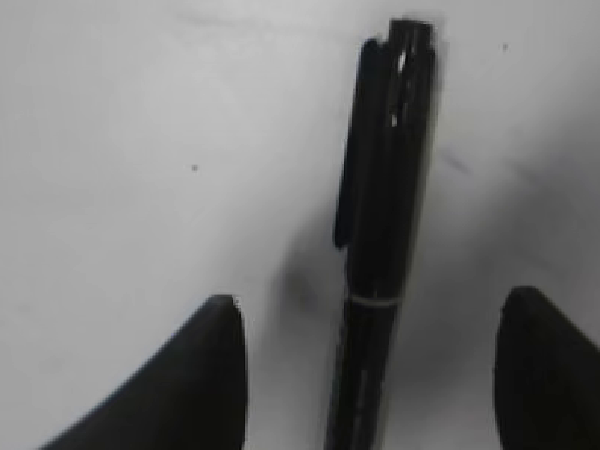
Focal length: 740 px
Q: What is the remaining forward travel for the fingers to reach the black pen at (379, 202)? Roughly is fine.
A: Around 1 centimeter
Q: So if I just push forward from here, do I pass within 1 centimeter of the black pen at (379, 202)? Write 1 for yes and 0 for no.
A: 0
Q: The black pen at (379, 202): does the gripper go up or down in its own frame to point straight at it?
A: Up
